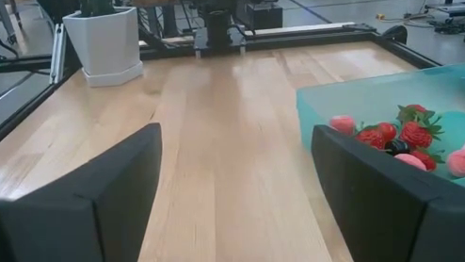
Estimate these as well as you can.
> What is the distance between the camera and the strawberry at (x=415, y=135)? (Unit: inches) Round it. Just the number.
12
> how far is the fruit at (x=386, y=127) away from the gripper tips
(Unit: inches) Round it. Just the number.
10
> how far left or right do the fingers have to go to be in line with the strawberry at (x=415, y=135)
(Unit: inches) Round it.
7 to the right
